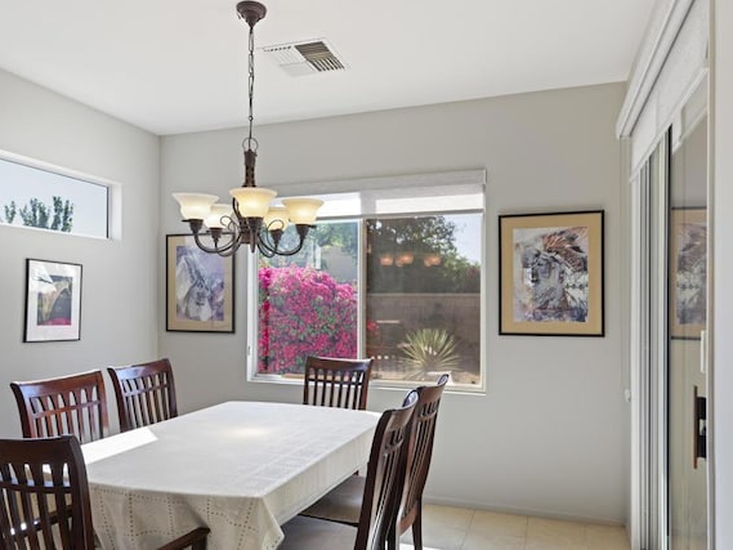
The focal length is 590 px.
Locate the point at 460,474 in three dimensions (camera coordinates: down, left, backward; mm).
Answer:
(1277, -601, -3782)

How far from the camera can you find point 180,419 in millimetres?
2853

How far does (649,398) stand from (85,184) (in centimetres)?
372

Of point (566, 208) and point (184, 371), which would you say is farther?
point (184, 371)

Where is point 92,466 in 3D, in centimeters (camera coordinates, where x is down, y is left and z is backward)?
(67, 95, -202)

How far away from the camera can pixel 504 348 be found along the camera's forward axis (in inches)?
147

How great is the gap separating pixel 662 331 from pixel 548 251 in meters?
1.12

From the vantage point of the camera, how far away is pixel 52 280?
3.63 meters

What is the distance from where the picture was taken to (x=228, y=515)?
173cm

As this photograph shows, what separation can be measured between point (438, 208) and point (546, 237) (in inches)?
29.1

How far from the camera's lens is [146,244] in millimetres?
4509

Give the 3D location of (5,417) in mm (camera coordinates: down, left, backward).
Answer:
(814, 2053, -3299)

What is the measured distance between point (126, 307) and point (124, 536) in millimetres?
2767

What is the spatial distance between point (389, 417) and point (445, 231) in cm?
239

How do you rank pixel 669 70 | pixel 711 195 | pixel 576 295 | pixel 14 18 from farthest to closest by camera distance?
pixel 576 295, pixel 14 18, pixel 669 70, pixel 711 195

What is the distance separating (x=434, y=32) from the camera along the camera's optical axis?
289 cm

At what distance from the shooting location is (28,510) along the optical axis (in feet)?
5.04

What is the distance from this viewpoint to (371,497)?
181 cm

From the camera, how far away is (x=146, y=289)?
4509 mm

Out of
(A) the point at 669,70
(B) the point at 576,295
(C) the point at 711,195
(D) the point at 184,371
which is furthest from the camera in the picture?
(D) the point at 184,371

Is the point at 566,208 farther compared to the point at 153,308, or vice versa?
the point at 153,308

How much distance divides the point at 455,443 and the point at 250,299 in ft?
5.92

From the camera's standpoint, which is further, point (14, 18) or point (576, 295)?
point (576, 295)
